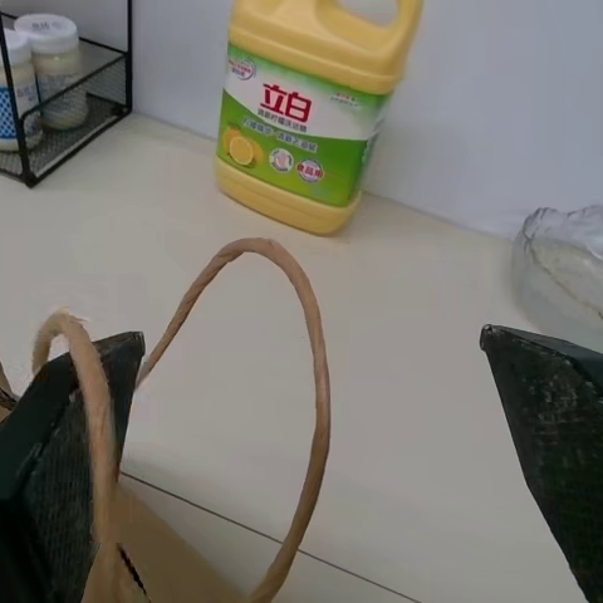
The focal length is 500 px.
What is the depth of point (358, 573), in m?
0.273
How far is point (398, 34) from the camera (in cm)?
36.7
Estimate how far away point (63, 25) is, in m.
0.487
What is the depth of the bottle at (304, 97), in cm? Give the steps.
Actual size ≈ 14.0 cm
Edges: (227, 74), (382, 121)
Size in the image = √((382 − 227)² + (121 − 74)²) = 162 px
Distance from the camera = focal length × actual size / size in the image = 500 × 14.0 / 162 = 43.2 cm
